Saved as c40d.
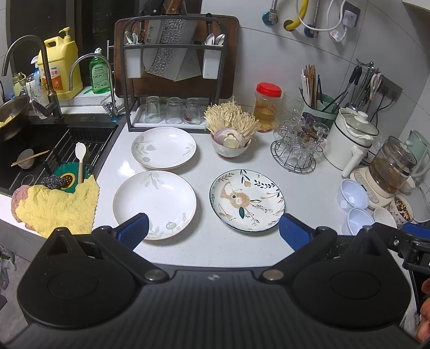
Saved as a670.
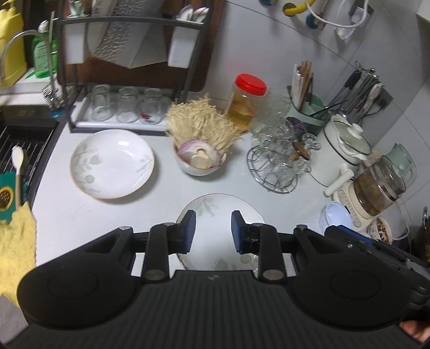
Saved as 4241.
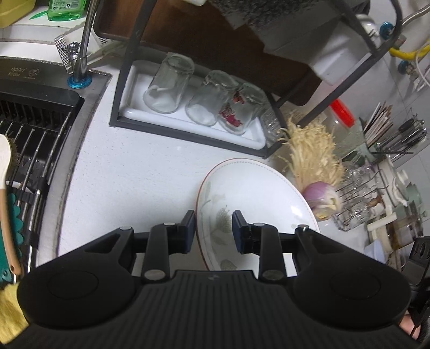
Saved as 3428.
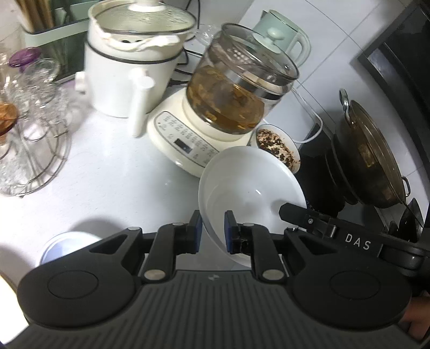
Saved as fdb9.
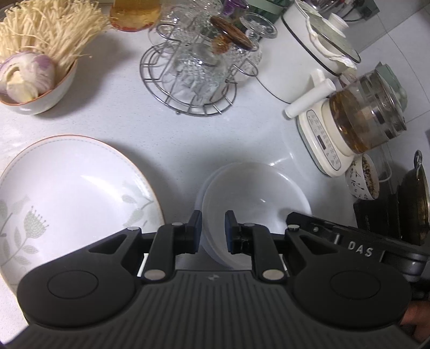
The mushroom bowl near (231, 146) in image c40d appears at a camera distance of 21.2 in.
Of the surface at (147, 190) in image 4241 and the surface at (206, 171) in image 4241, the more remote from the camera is the surface at (206, 171) in image 4241.
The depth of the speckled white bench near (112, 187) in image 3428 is 11.0 in.
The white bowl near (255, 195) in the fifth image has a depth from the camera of 8.3 in.
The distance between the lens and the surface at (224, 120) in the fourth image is 13.0 in.
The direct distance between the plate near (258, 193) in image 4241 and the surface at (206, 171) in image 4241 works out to 3.8 in.
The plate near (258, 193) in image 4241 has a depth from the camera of 9.3 in.
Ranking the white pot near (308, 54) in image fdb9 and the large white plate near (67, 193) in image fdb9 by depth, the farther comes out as the white pot.
